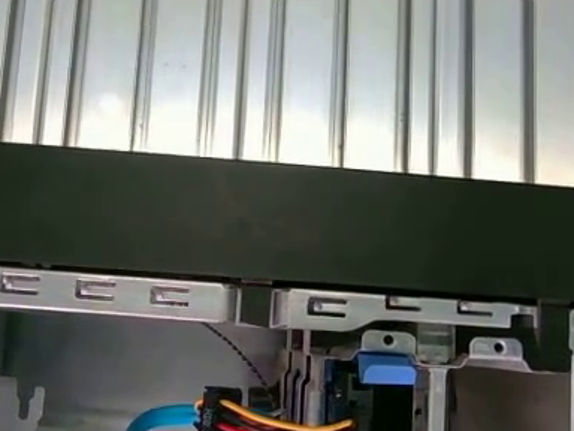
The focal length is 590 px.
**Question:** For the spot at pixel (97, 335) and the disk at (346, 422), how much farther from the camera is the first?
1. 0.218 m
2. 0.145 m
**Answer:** 2

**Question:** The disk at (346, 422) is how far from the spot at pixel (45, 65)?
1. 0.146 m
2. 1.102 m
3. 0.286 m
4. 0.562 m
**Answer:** 3

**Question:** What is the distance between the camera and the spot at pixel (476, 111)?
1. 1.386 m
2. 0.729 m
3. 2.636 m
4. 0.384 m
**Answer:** 4

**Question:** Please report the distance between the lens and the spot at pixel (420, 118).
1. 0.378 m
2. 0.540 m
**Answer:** 1

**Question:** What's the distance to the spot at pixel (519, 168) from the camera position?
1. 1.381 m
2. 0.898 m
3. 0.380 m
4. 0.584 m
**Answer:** 3

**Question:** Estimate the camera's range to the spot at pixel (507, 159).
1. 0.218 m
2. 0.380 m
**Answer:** 2

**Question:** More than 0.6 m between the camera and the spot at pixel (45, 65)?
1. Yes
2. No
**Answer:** 2

